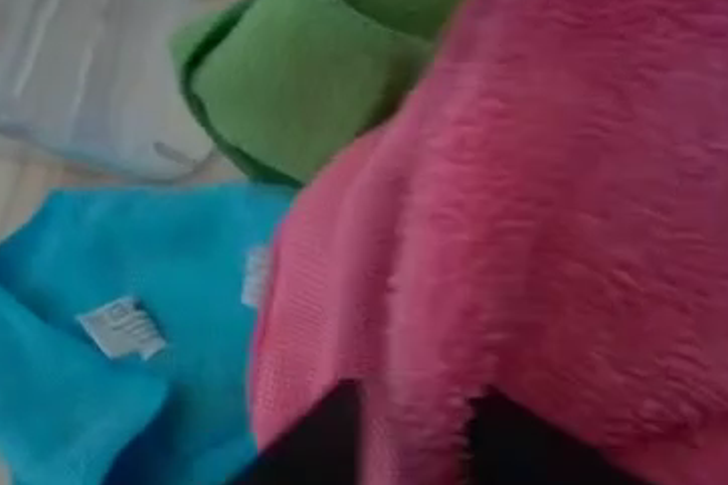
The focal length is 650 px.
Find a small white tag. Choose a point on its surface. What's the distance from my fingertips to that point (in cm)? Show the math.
Where the fingertips would meet: pixel (419, 415), depth ≈ 11.0 cm
Small white tag: pixel (117, 329), depth ≈ 21.5 cm
Forward = object depth − fingertip depth = 21.5 − 11.0 = 10.5 cm
Right of the fingertips ≈ -9.0 cm
Down from the fingertips ≈ -1.0 cm
Distance = √(forward² + right² + down²) = √(10.5² + (-9.0)² + (-1.0)²) = 13.9 cm
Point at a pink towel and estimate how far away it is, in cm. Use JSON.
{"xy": [676, 236], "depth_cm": 10.3}
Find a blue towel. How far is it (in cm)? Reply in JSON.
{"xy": [95, 397], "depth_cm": 20.9}
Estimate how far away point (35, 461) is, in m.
0.200
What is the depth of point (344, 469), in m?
0.074
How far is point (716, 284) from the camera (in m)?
0.104
